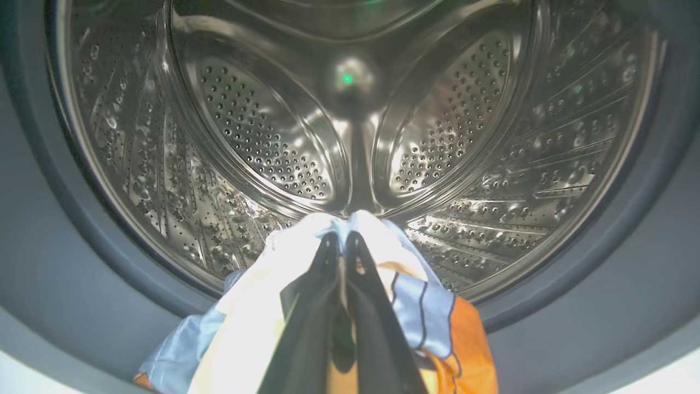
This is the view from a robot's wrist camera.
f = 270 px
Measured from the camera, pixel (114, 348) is 14 cm away.
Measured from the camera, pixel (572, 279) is 15 cm away.
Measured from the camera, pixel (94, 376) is 12 cm away.
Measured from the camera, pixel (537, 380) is 14 cm away.
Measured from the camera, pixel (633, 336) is 11 cm away.
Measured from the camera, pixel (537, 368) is 14 cm away.
